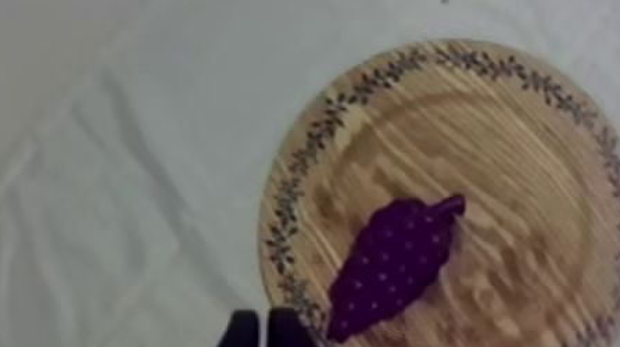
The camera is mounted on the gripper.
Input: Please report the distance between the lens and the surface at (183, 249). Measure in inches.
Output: 18.7 inches
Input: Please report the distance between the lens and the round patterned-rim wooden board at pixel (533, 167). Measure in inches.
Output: 16.2 inches
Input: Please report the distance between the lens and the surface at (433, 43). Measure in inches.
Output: 18.8 inches
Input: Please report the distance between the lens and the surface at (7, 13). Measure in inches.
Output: 17.1 inches
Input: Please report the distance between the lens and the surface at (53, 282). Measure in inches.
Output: 19.6 inches
